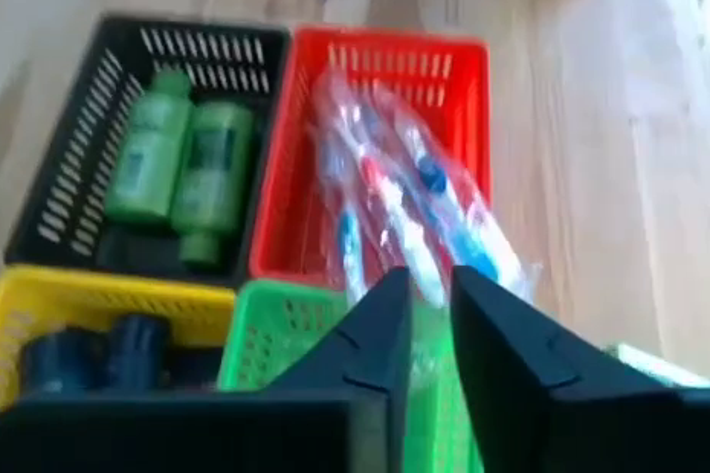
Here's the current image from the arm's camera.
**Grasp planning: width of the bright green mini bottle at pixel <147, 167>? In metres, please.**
0.033 metres

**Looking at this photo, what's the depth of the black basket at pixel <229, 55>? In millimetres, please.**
306 millimetres

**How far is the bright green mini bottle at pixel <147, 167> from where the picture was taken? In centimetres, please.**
27.7 centimetres

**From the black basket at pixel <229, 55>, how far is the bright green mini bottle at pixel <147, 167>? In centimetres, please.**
8.5 centimetres

